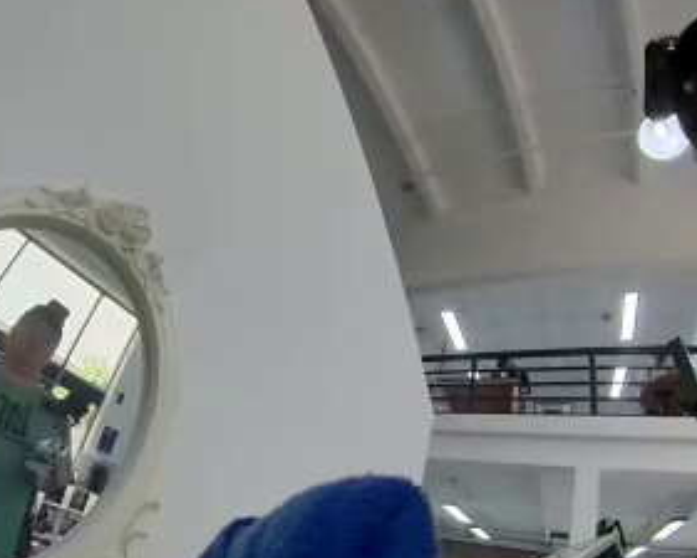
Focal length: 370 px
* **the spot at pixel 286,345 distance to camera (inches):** 38
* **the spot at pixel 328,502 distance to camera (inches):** 3
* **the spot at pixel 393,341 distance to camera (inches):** 63
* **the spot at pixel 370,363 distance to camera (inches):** 55
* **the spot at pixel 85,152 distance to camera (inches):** 23
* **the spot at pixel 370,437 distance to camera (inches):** 51
